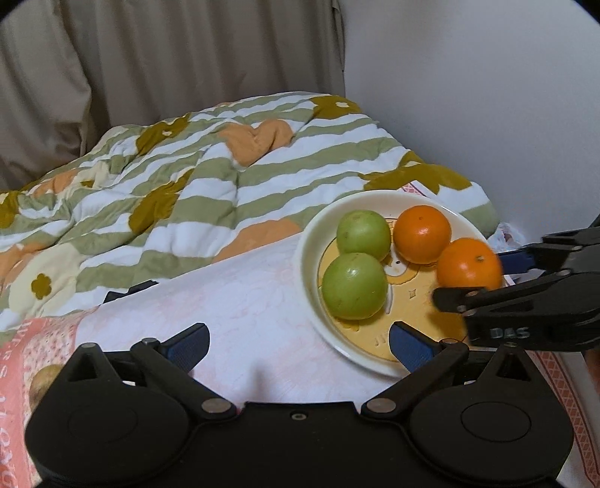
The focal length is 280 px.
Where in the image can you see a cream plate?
[311, 240]

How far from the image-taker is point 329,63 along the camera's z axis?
1.04 meters

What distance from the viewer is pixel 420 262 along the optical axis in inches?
9.80

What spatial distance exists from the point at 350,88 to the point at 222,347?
1251 millimetres

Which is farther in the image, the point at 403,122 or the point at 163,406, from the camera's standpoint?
the point at 403,122

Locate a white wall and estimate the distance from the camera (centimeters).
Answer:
(469, 94), 56.6 centimeters

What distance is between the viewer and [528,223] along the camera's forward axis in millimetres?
554

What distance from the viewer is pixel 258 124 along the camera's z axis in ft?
2.82

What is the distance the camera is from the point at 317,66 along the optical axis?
44.20 inches

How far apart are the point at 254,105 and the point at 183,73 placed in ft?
1.29

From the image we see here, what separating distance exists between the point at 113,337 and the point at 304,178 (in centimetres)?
55.6

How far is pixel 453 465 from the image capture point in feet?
0.12

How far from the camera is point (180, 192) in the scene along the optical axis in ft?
2.02

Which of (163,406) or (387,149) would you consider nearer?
(163,406)

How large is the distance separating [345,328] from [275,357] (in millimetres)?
63

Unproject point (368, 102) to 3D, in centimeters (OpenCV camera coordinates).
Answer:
(29.1, -66.8, 101.8)

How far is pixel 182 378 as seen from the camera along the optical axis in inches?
2.86

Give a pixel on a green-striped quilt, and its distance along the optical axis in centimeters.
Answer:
(210, 180), 61.3 centimeters

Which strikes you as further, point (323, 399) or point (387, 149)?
point (387, 149)

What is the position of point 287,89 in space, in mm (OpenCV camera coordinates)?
(-58, -860, 1209)
